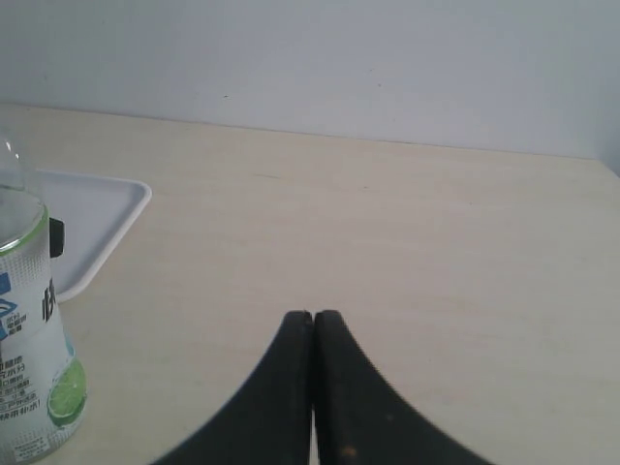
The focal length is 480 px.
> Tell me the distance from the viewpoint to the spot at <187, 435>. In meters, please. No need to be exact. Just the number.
0.29
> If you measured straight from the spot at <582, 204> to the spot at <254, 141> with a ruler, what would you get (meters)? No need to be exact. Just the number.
0.42
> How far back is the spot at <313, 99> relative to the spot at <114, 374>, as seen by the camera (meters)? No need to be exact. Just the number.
0.35
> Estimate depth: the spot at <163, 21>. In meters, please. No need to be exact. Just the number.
0.62
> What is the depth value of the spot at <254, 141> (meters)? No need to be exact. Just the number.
0.65
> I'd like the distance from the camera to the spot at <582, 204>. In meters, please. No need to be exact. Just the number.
0.59
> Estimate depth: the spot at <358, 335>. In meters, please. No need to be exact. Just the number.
0.36
